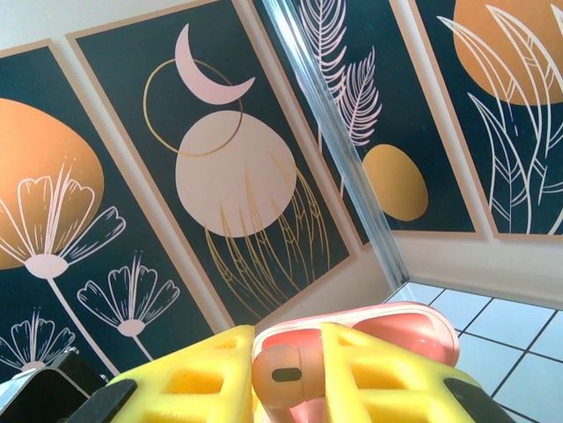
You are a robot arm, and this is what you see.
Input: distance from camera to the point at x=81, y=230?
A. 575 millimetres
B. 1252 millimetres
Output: A
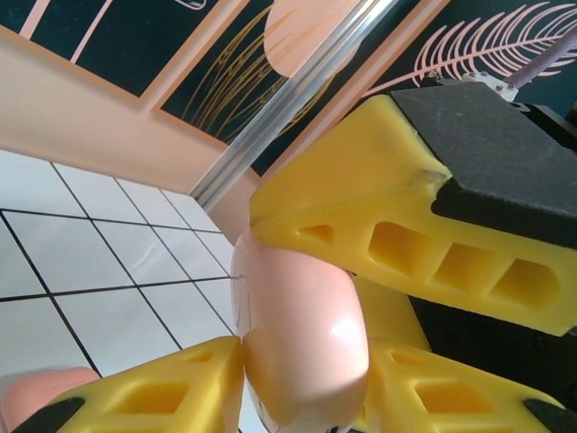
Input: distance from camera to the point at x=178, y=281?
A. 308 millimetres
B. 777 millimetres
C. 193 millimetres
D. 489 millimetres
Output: D
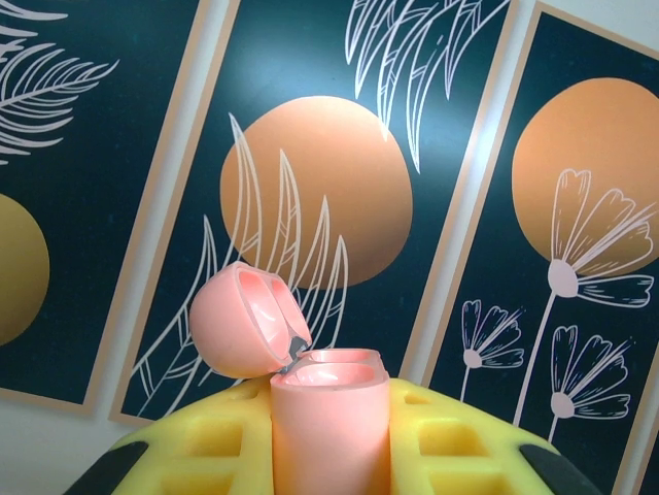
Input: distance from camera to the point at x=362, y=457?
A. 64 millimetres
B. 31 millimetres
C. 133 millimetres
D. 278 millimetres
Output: A
